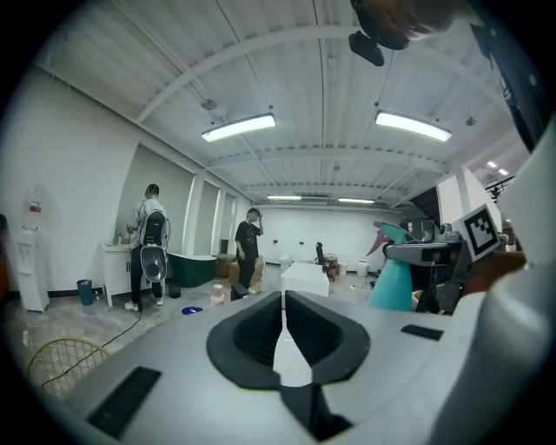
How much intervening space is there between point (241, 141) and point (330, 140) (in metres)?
1.562

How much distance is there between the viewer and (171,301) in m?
1.467

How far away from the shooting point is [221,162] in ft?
8.715

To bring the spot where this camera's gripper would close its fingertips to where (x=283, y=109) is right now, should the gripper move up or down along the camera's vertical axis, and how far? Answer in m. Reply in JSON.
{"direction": "up", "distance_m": 1.563}

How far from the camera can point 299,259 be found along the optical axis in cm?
448.3

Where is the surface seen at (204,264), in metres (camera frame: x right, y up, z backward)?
(-1.520, -0.834, -2.403)

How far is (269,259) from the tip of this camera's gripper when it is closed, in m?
4.788

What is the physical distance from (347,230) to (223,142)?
438.5cm

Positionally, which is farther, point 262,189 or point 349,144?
point 262,189

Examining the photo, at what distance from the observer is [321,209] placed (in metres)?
4.433

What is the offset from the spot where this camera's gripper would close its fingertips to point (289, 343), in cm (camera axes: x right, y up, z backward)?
(3.9, -48.8, -35.8)

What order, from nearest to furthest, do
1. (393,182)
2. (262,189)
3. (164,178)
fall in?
(164,178), (393,182), (262,189)

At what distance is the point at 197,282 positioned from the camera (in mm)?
2217

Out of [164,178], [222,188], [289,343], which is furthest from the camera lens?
[222,188]

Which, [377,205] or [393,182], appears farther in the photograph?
[377,205]

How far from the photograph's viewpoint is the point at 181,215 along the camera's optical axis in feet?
8.144

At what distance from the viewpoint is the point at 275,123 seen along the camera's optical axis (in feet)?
4.512

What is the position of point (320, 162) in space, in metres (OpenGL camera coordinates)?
(0.859, 1.299, -2.545)

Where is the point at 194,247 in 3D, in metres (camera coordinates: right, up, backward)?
(-2.024, -0.560, -2.784)

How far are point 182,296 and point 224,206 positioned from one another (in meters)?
2.720

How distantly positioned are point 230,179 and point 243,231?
228.8 cm

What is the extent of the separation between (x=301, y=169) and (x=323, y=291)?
257.6 cm

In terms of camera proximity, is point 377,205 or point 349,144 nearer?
point 349,144

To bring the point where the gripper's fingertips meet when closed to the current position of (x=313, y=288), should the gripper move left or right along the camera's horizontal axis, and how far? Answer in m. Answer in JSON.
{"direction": "right", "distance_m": 0.477}

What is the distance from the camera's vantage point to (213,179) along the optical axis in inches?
126.03

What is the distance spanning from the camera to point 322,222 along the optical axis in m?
4.405

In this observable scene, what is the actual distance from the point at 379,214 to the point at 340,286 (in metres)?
2.992
